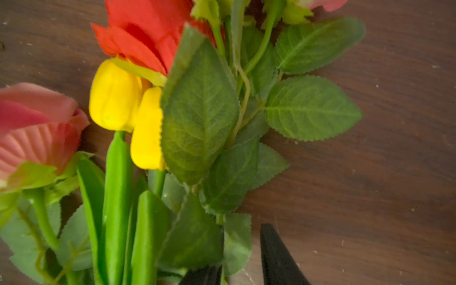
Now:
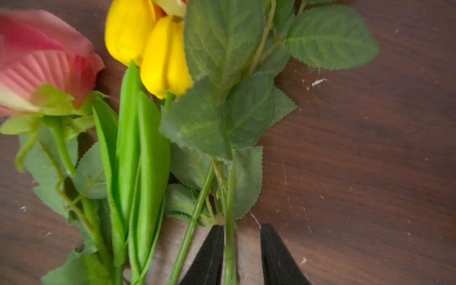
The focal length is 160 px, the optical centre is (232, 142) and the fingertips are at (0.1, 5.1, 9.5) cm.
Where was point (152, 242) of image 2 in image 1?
out of view
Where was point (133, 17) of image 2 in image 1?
[118, 89]
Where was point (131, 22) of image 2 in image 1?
[117, 94]
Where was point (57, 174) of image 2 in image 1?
[37, 245]
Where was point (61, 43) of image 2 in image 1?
[43, 112]
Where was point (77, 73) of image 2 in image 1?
[60, 140]
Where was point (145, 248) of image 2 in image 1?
out of view
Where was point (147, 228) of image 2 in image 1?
out of view
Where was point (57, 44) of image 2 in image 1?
[38, 114]
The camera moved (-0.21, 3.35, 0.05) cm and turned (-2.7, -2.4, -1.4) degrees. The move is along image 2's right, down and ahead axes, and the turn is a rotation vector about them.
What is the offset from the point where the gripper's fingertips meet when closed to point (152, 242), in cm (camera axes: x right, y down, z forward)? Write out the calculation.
In image 1: out of view, so can't triangulate
Depth: about 10.4 cm
Right of the camera: about -5.2 cm
Down from the camera: about 6.1 cm
Offset = (right, down, depth) - fingertips = (-5.2, 6.1, 10.4) - (0.1, 5.1, 9.5) = (-5.3, 1.0, 0.9) cm
Between the fingers? no
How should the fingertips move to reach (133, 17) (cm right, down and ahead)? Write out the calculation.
In image 1: (118, 89)
Lens distortion: small
Without the rotation = (118, 89) rotated by (2.7, 2.4, 1.4) degrees = (127, 79)
Parallax in y = 79 - 17 = 62 px
Pixels from centre = 79 - 142 = -63 px
Depth = (focal length * move down - pixels from centre * move ahead) / parallax = (160 * 3.35 - (-63) * 0.05) / 62 = (536 - (-3.15)) / 62 = 539.15 / 62 = 8.7 cm
Right of the camera: about -5.4 cm
Down from the camera: about -6.4 cm
Offset = (right, down, depth) - fingertips = (-5.4, -6.4, 8.7) - (0.1, 5.1, 9.5) = (-5.5, -11.5, -0.8) cm
Between the fingers? no
